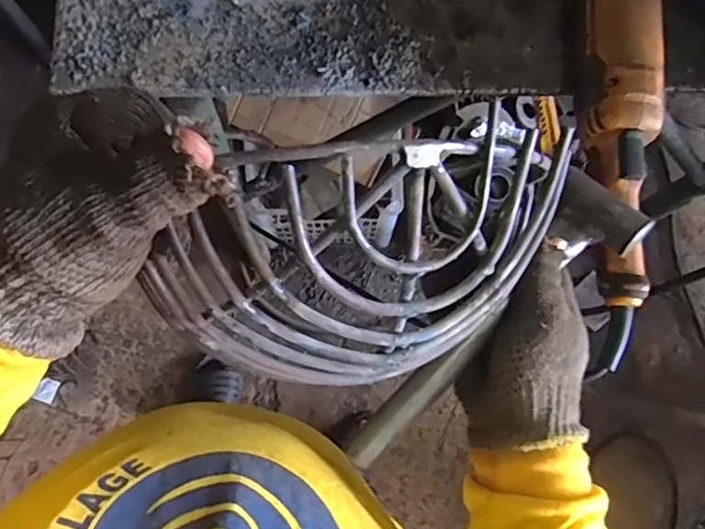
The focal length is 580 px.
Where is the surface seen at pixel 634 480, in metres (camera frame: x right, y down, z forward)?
(0.630, 0.483, 1.291)

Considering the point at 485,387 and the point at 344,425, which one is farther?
the point at 344,425

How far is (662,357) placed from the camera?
1299 millimetres

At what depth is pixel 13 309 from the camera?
0.243 metres

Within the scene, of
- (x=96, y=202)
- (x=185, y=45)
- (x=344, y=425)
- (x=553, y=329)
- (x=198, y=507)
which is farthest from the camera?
(x=344, y=425)

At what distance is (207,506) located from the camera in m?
0.287

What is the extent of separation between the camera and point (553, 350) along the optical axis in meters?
0.335

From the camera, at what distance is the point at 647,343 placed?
4.407 ft

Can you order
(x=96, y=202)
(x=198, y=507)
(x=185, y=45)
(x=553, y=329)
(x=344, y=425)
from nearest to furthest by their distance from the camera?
(x=96, y=202) < (x=198, y=507) < (x=553, y=329) < (x=185, y=45) < (x=344, y=425)

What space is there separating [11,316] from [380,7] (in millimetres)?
398

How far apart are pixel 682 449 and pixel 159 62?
131.8 centimetres

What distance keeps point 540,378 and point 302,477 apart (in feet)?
0.487

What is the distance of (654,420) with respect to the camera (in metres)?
1.300

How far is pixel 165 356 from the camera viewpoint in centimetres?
130.8

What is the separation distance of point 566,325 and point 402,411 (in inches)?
4.47

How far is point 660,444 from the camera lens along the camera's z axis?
1.285 m

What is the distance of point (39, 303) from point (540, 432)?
26.8 centimetres

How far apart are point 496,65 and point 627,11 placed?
0.344ft

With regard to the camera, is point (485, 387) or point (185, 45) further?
point (185, 45)

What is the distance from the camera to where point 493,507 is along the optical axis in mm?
339

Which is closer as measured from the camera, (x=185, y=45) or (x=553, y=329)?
(x=553, y=329)

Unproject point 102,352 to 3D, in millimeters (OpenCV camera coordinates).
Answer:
(-564, 198, 1304)

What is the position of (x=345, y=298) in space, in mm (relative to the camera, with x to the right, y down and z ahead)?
(-3, 14, 232)
